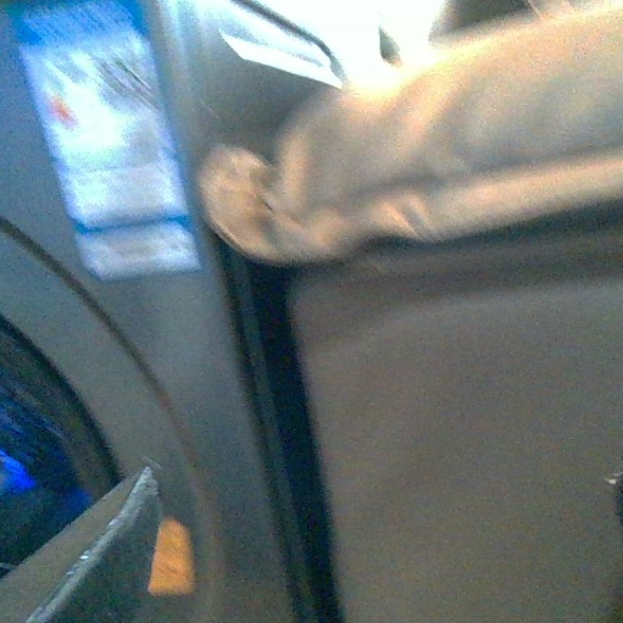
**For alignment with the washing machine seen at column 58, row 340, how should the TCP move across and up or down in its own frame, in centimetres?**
left: 17.1cm, down: 10.0cm

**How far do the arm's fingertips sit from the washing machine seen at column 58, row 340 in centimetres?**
30.1cm

